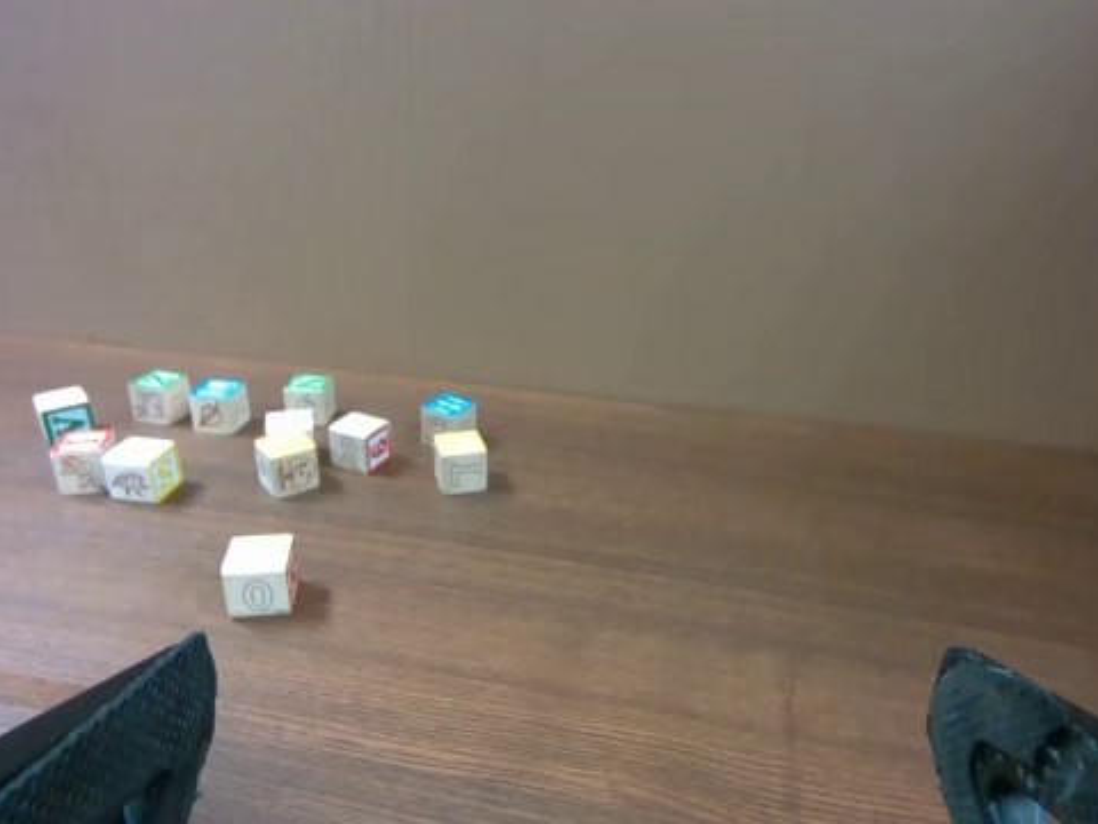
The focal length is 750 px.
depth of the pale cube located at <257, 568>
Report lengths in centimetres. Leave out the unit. 35.9
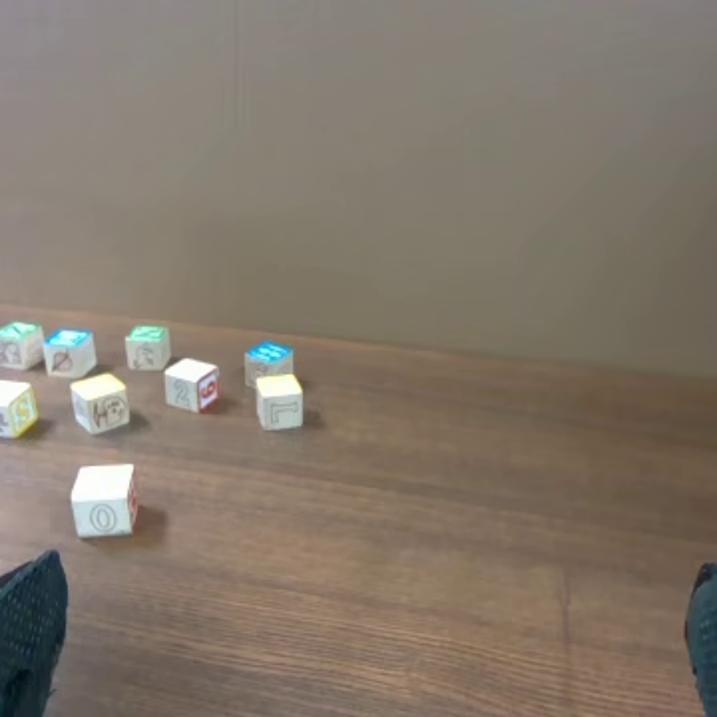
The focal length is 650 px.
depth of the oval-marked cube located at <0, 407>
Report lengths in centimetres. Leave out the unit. 44.6
